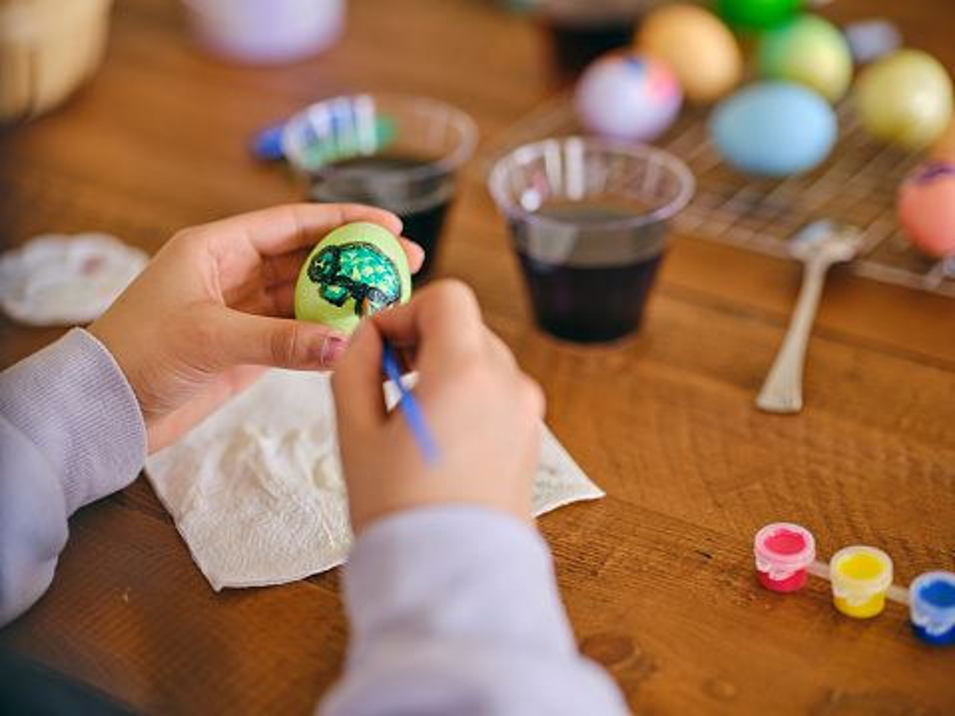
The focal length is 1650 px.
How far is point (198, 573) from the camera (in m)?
0.58
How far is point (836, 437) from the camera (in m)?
0.64
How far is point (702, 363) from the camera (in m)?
0.68
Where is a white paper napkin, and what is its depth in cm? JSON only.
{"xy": [286, 485], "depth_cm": 62.0}
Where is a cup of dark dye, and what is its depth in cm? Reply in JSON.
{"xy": [589, 230], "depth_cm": 66.1}
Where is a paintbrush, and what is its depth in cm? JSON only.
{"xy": [411, 409], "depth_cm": 50.4}
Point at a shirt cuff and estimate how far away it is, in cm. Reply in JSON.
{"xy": [455, 581], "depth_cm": 48.0}
